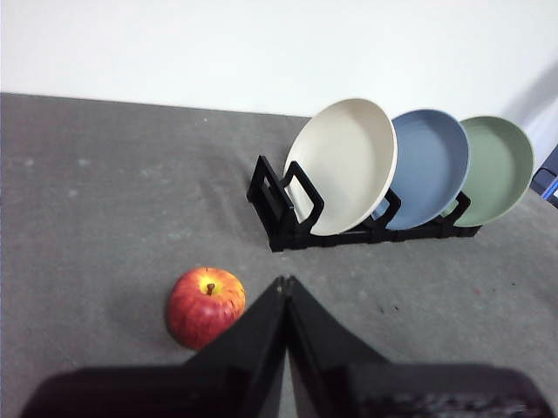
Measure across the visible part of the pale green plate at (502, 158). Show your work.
True size ~ 17.8 cm
Edge pixels: (493, 219), (499, 118)
Size in the image = sqrt((499 - 493)**2 + (219 - 118)**2) = 101 px
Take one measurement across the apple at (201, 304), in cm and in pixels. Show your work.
True size ~ 7.6 cm
Edge pixels: (173, 333), (232, 274)
Size in the image = sqrt((232 - 173)**2 + (333 - 274)**2) = 83 px
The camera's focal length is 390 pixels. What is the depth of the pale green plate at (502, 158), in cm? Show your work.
Distance from the camera = focal length * true size / size in the image = 390 * 17.8 / 101 = 68.7 cm
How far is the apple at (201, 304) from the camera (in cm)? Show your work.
Distance from the camera = focal length * true size / size in the image = 390 * 7.6 / 83 = 35.7 cm
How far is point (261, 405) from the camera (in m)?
0.084
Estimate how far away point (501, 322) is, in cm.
54.8
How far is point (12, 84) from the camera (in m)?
0.629
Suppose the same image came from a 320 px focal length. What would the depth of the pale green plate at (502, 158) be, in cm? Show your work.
Distance from the camera = focal length * true size / size in the image = 320 * 17.8 / 101 = 56.4 cm
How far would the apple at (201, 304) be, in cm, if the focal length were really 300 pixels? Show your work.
Distance from the camera = focal length * true size / size in the image = 300 * 7.6 / 83 = 27.5 cm
